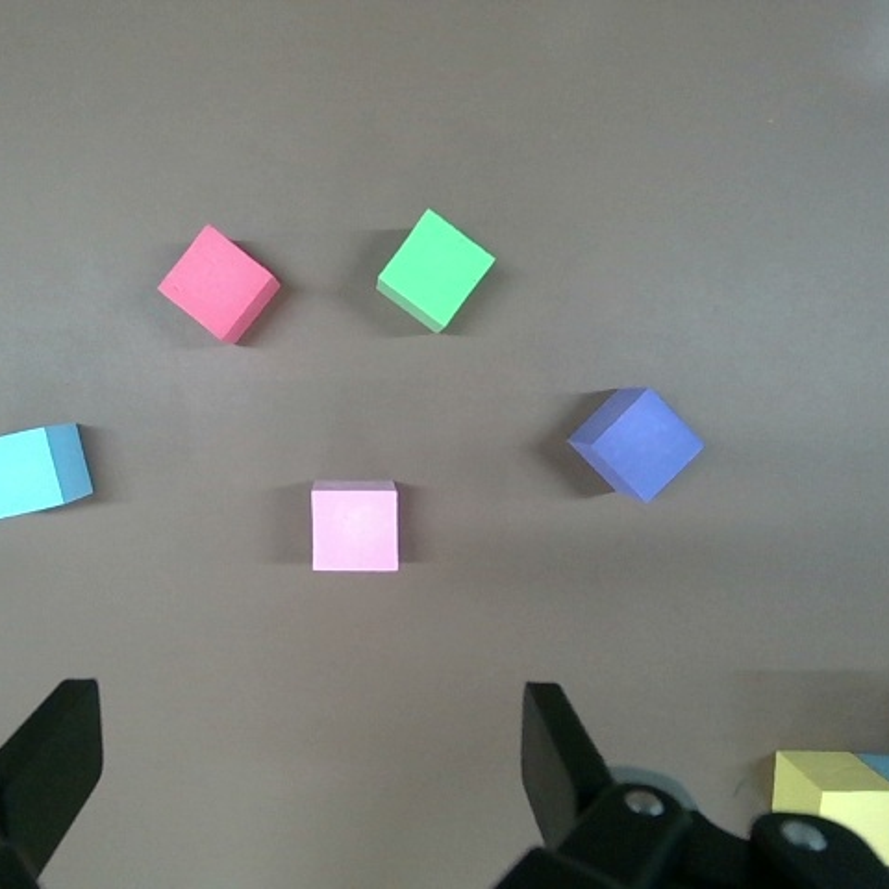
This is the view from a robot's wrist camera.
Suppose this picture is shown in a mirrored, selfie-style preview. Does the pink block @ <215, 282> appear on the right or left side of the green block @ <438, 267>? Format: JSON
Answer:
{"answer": "right"}
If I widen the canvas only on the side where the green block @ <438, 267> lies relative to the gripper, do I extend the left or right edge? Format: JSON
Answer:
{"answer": "right"}
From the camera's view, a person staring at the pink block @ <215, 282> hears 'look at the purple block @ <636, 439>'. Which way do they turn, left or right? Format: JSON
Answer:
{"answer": "right"}
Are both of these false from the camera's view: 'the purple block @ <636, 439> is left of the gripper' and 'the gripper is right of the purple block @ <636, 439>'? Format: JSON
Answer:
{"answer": "yes"}
